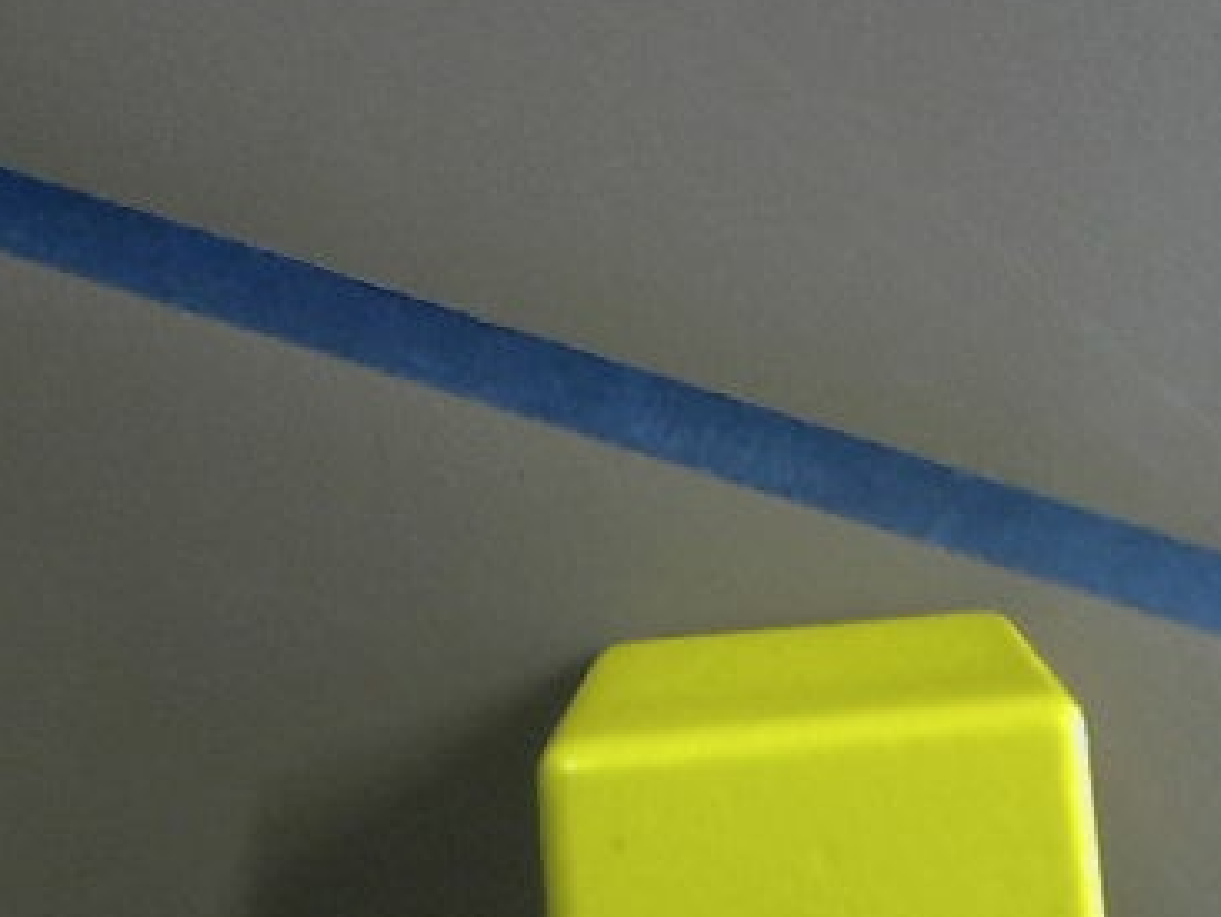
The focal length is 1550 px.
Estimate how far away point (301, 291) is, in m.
0.19
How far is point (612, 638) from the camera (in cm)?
18.5
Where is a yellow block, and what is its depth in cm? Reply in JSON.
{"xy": [825, 828], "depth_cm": 13.7}
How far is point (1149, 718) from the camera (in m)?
0.19
